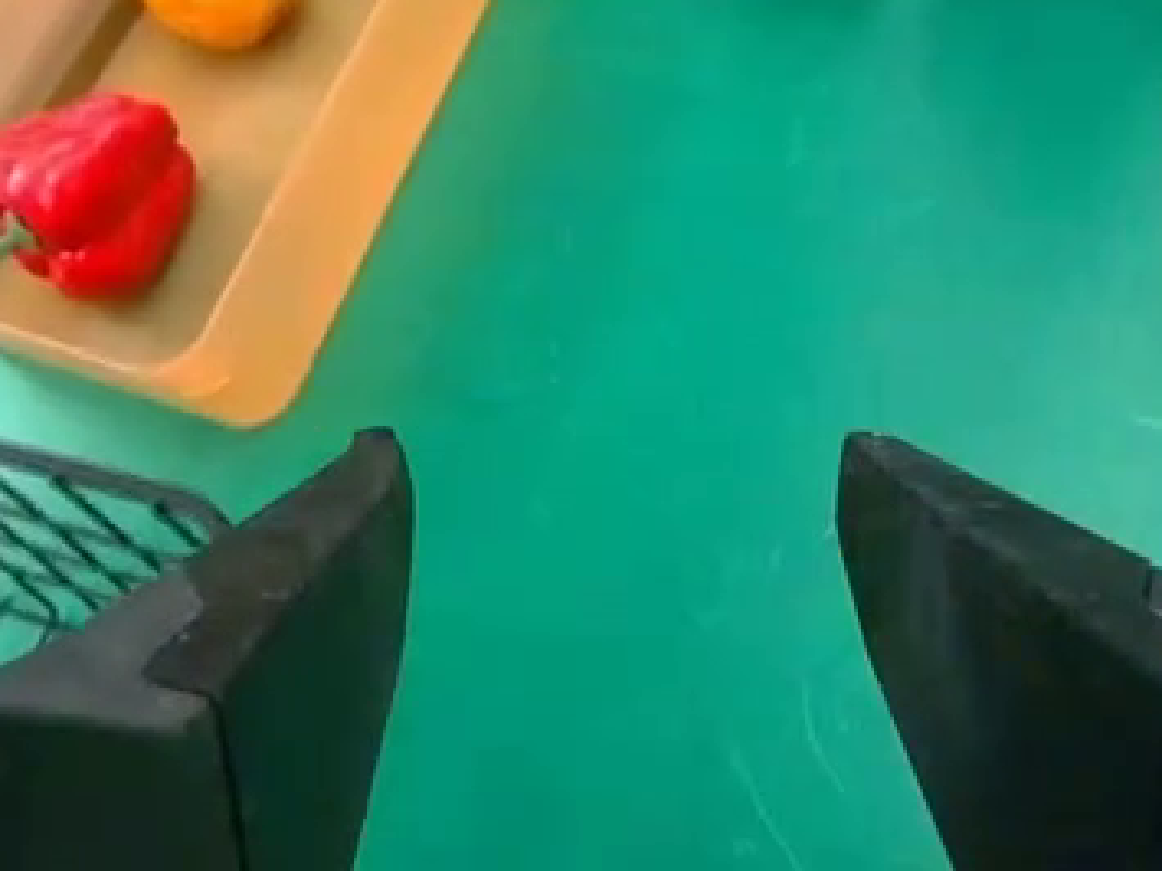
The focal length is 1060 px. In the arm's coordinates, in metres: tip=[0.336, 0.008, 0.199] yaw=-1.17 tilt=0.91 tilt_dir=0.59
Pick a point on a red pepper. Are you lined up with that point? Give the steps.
Red pepper: pixel (83, 188)
Going straight down, the gripper lands at: (753, 750)
Gap right in the image ≈ -0.207 m
Gap up in the image ≈ 0.178 m
Image right, in the arm's axes = (cos(yaw), sin(yaw)) = (cos(-1.17), sin(-1.17)) = (0.390, -0.921)
Image up, in the arm's axes = (-sin(yaw), cos(yaw)) = (0.921, 0.390)
Move = gap right × image right + gap up × image up = -0.207 × (0.390, -0.921) + 0.178 × (0.921, 0.390) = (0.083, 0.260) m
Goal = tip + move = (0.336, 0.008) + (0.083, 0.260) = (0.419, 0.268) m
Length of the move = √(0.083² + 0.260²) = 0.273 m
Lined up (within 0.02 m)? 0.273 ≥ 0.02, so no
